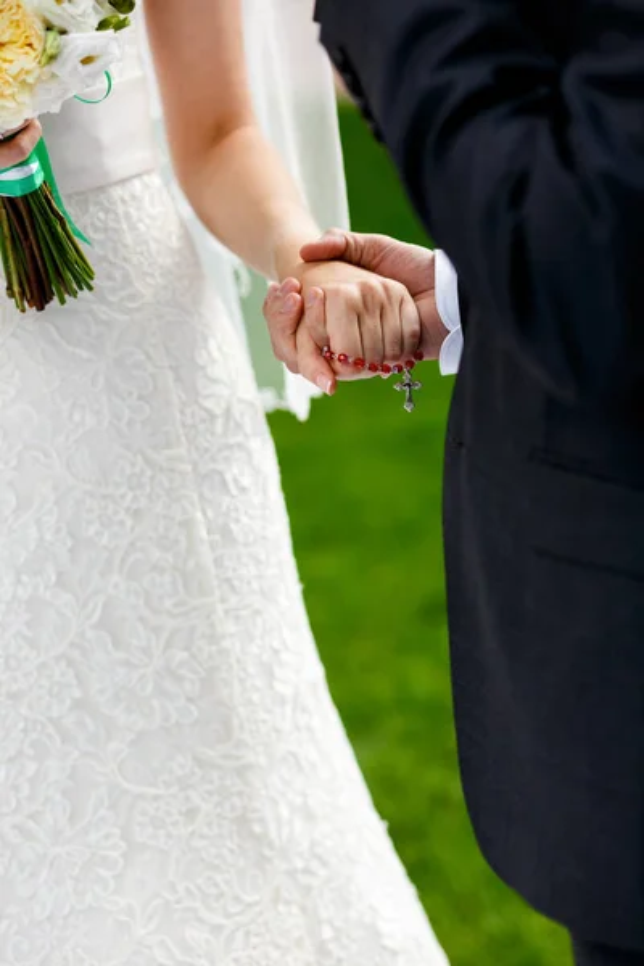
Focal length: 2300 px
Q: distance from camera to the white shirt cuff @ (448, 313)?
A: roughly 1.50 m
Q: Please tell me the depth of the point at (250, 573) as seen from the camera.
A: roughly 1.62 m
Q: i need the depth for the point at (253, 163)
A: roughly 1.63 m
Q: How far from the camera would you say the point at (211, 459) is?
A: roughly 1.60 m
